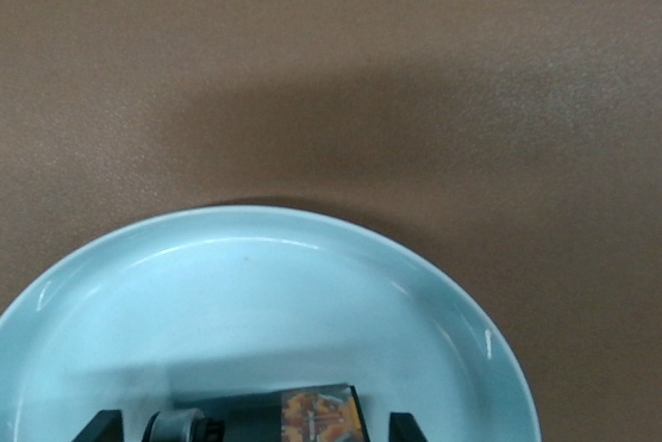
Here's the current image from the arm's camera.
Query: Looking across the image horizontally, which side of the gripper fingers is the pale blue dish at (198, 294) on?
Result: Left
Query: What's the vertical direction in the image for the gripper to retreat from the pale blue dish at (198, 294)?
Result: Down
